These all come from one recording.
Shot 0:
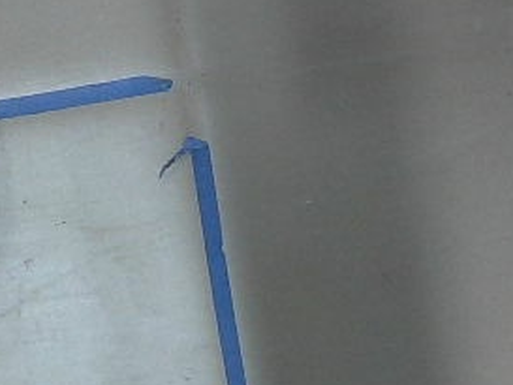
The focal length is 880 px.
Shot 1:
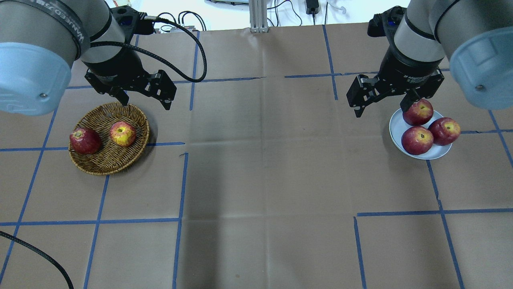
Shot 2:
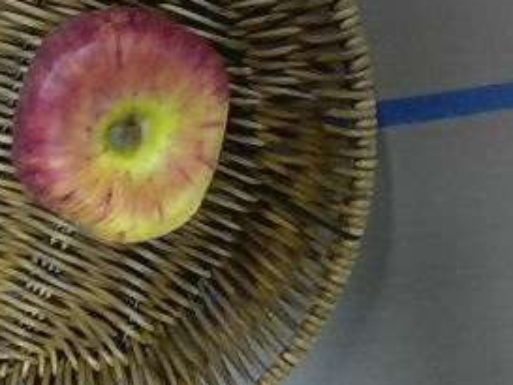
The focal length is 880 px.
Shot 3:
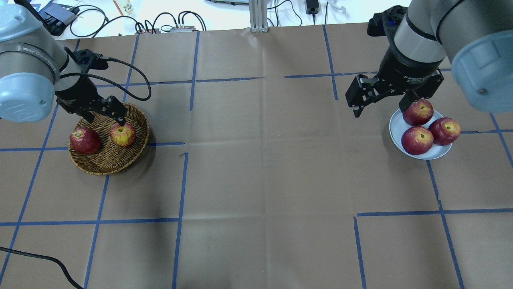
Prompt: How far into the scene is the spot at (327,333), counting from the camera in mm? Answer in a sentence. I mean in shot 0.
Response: The distance between the lens and the spot at (327,333) is 476 millimetres.

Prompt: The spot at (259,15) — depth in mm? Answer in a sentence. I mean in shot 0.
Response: Along the camera's viewing axis, the spot at (259,15) is 441 millimetres out.

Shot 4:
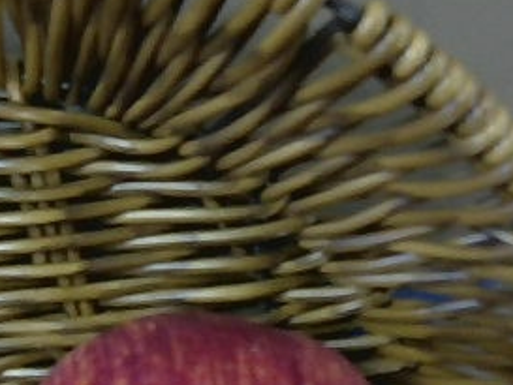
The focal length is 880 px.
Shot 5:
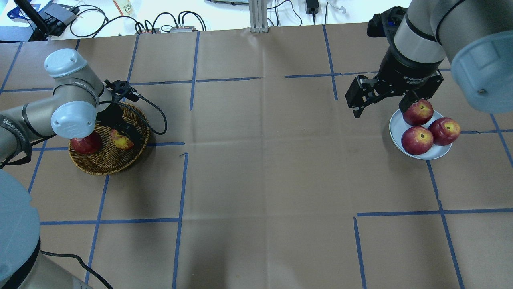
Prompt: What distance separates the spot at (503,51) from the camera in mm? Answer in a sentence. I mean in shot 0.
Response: The spot at (503,51) lies at roughly 451 millimetres from the camera.

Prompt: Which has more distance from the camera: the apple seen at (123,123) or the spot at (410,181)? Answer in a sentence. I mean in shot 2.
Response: Of the spot at (410,181) and the apple seen at (123,123), the camera is farther from the spot at (410,181).

